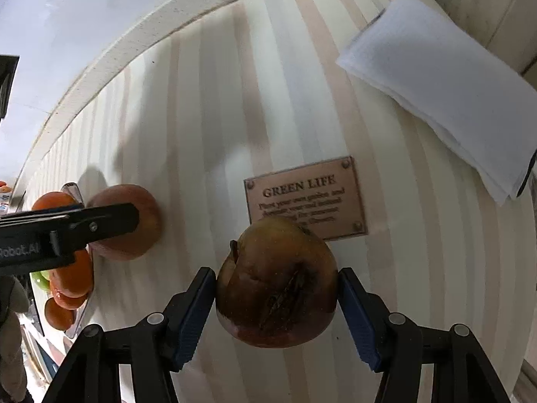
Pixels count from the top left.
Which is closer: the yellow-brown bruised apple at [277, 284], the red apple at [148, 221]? The yellow-brown bruised apple
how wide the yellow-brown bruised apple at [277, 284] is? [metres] 0.053 m
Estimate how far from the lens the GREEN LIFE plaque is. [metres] 0.149 m
